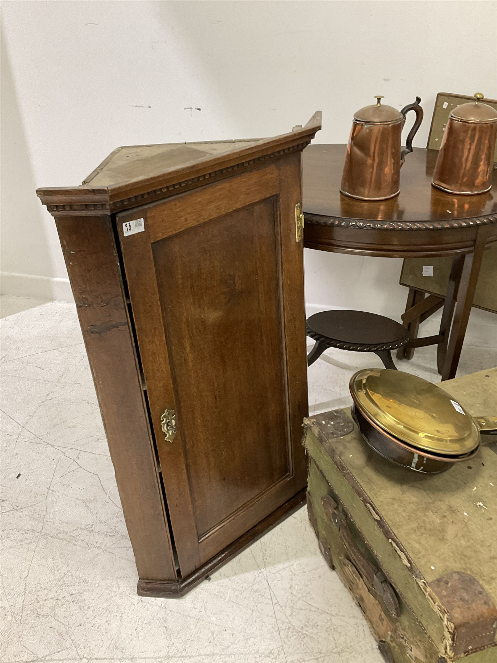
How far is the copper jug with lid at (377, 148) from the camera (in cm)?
140.5
